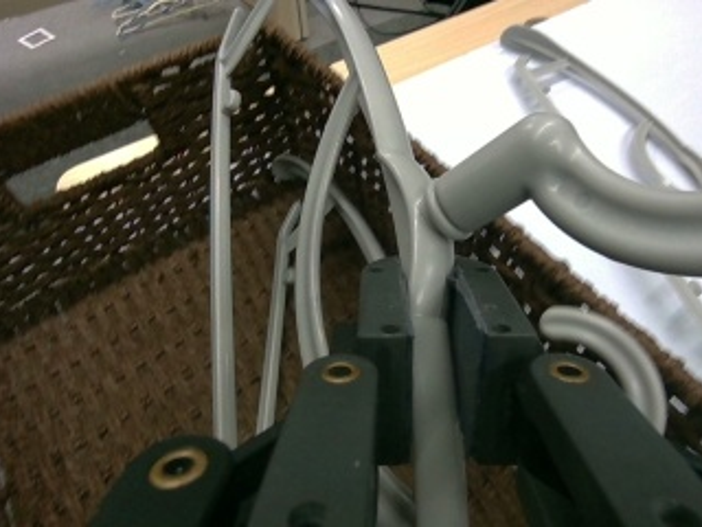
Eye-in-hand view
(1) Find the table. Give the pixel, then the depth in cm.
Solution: (x=689, y=66), 46cm
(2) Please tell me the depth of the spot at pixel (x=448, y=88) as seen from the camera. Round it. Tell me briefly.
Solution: About 44cm from the camera.
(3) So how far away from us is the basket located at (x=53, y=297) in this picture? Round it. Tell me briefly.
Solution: Roughly 31cm from the viewpoint.
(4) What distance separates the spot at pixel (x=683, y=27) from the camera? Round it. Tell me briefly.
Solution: Approximately 51cm.
